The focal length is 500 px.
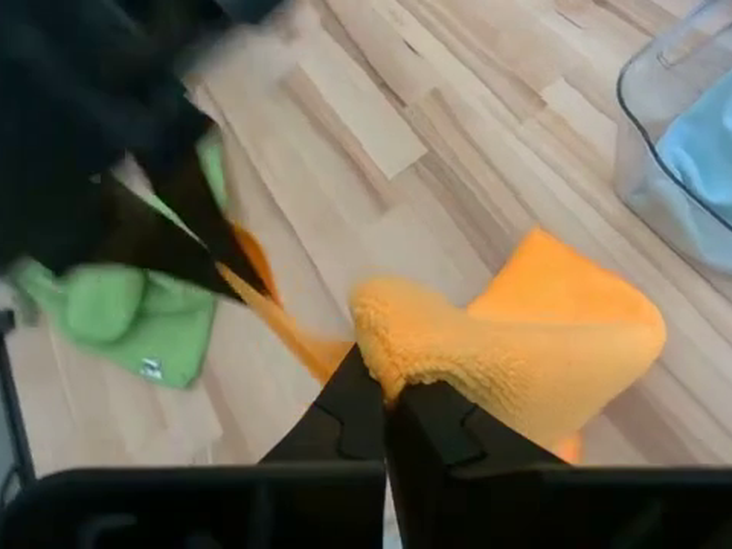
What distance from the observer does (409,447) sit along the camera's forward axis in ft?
0.26

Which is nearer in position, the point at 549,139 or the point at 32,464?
the point at 549,139

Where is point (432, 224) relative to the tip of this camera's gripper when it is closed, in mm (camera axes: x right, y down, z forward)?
(49, -59, 296)

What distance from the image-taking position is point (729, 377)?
31.6 centimetres

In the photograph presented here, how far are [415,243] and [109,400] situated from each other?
1.041 ft

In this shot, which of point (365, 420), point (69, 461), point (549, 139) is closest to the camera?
point (365, 420)

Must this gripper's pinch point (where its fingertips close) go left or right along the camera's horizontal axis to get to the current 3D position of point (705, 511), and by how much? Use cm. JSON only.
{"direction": "right", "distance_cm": 2.1}

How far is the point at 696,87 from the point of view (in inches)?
14.83

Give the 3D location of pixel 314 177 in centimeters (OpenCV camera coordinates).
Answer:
(-4.8, -8.9, 45.4)

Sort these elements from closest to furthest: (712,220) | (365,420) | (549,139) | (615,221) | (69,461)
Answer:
(365,420) → (712,220) → (615,221) → (549,139) → (69,461)

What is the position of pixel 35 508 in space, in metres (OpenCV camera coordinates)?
(-0.024, 0.017, 0.034)

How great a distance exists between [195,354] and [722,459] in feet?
1.27

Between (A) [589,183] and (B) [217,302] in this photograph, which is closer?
(A) [589,183]

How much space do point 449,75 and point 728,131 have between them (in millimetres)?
214

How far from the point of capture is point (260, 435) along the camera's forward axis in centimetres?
39.4

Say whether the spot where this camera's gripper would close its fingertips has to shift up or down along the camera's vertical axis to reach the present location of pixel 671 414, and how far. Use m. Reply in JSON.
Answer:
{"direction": "down", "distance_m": 0.069}

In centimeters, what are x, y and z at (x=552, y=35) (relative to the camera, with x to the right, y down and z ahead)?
(15.7, -20.2, 42.6)

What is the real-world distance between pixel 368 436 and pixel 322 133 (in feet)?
1.41

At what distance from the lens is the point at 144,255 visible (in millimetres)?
167

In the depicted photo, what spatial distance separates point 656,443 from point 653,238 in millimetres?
137

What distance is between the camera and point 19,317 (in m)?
0.51

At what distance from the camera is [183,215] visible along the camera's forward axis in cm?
16.9

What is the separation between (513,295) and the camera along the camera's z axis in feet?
1.16

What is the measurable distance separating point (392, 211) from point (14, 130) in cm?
33.4

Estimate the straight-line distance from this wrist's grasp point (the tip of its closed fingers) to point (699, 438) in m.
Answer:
0.30

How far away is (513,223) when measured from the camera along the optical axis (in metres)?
0.39

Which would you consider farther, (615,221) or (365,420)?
(615,221)
